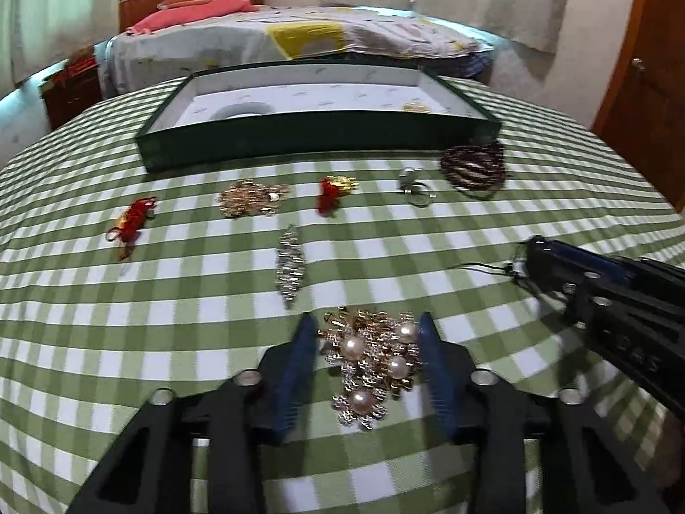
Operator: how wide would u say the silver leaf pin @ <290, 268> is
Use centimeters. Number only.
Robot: 1.6
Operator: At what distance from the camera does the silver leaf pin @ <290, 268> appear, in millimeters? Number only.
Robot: 144
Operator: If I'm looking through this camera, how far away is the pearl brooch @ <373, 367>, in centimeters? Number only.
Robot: 11.3
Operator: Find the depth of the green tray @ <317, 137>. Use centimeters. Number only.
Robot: 22.0
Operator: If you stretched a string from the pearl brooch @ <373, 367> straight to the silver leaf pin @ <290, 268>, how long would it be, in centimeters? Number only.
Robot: 6.3
